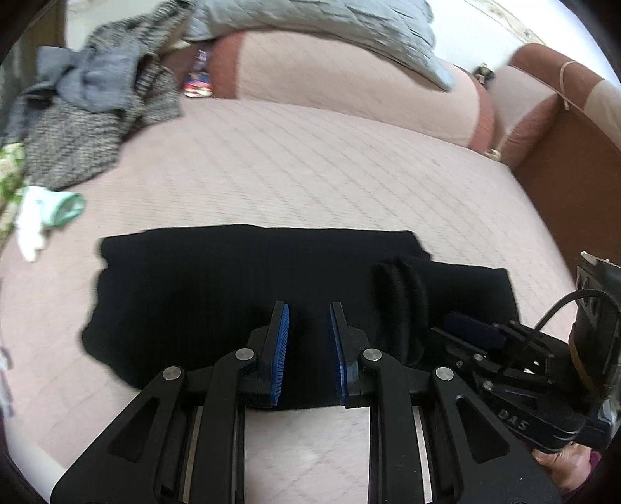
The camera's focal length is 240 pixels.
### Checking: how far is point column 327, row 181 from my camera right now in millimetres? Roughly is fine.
About 298 mm.

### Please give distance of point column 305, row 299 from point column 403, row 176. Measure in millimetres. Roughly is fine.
About 268 mm.

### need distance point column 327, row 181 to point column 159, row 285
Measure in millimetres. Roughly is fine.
About 230 mm.

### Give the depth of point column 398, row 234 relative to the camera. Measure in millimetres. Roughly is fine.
About 235 mm.

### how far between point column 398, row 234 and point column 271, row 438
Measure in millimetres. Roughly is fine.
About 217 mm.

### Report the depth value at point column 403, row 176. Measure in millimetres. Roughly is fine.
About 335 mm.

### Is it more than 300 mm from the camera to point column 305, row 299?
No.

